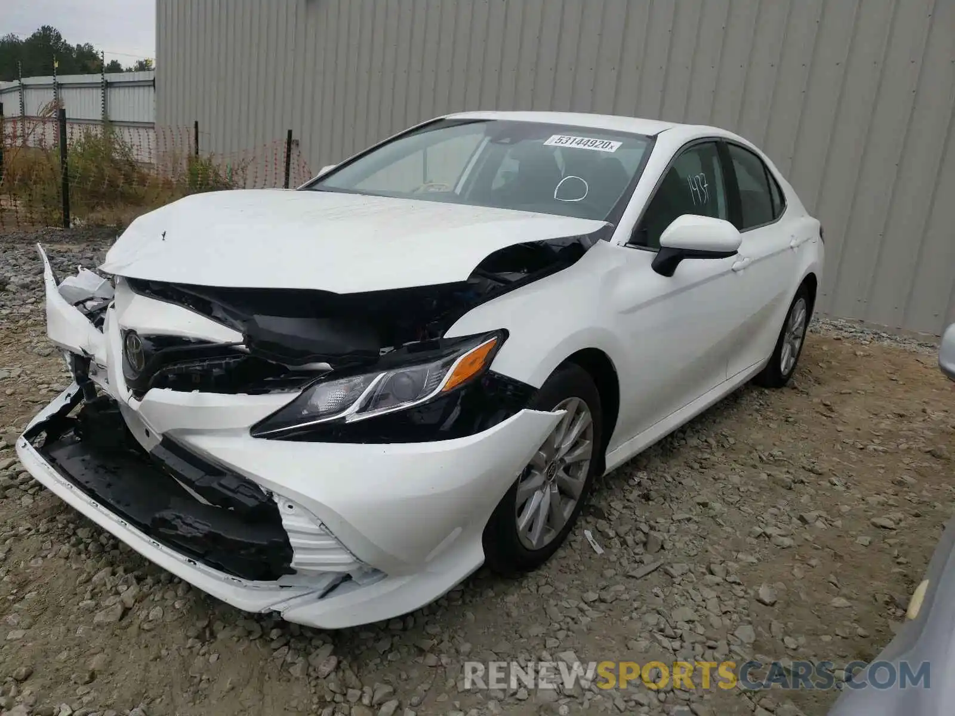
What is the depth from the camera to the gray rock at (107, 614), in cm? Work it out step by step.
Opposite edges: (94, 622), (125, 606)
Real span across the view ≈ 10.1 cm
Span in the image = √((125 − 94)² + (622 − 606)²) = 35 px
Focal length ≈ 740 px
Depth = focal length × real span ÷ span in the image = 740 × 10.1 ÷ 35 = 213.5 cm
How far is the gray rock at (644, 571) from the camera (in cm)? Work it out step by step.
Opposite edges: (630, 577), (661, 561)
Real span across the view ≈ 12.5 cm
Span in the image = √((661 − 630)² + (577 − 561)²) = 35 px
Depth = focal length × real span ÷ span in the image = 740 × 12.5 ÷ 35 = 264.3 cm
